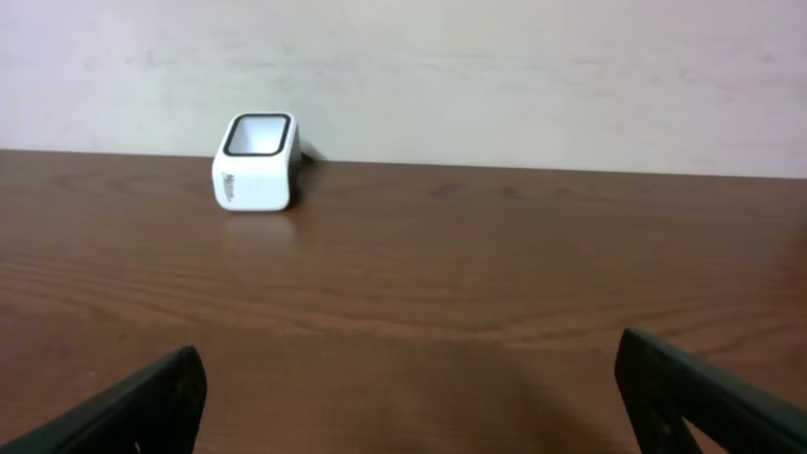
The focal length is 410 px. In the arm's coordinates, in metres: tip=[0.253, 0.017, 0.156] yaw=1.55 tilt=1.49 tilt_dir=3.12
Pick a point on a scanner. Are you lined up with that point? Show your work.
Scanner: at (256, 160)
Going straight down, the gripper lands: below the image
Offset right in the image ≈ -0.163 m
Offset up in the image ≈ 0.371 m
Image right, in the arm's axes = (cos(yaw), sin(yaw)) = (cos(1.55), sin(1.55)) = (0.021, 1.000)
Image up, in the arm's axes = (-sin(yaw), cos(yaw)) = (-1.000, 0.021)
Move = offset right × image right + offset up × image up = -0.163 × (0.021, 1.000) + 0.371 × (-1.000, 0.021) = (-0.374, -0.155) m
Target = tip + move = (0.253, 0.017) + (-0.374, -0.155) = (-0.121, -0.138) m
Distance to move = √((-0.374)² + (-0.155)²) = 0.405 m
Lined up (within 0.02 m)? 0.405 ≥ 0.02, so no
